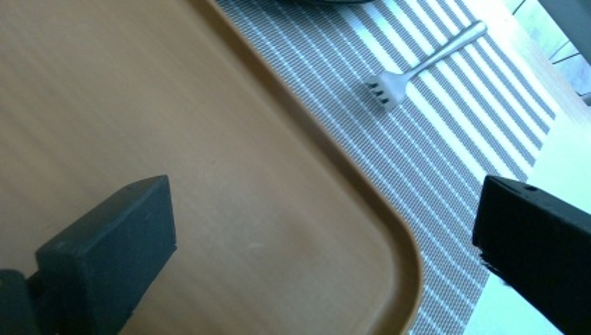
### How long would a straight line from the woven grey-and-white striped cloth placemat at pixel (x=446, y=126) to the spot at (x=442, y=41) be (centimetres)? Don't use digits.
seven centimetres

